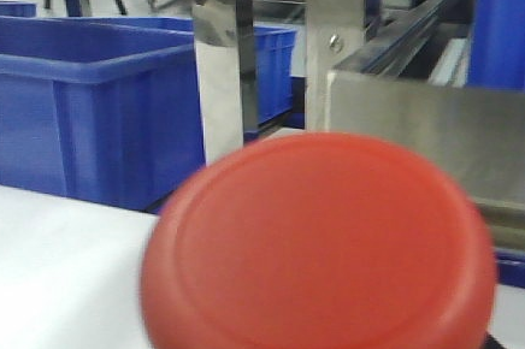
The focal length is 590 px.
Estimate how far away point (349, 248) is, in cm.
7.6
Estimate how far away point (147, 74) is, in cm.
56.2
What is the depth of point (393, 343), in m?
0.066
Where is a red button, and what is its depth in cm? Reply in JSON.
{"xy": [319, 277], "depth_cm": 7.3}
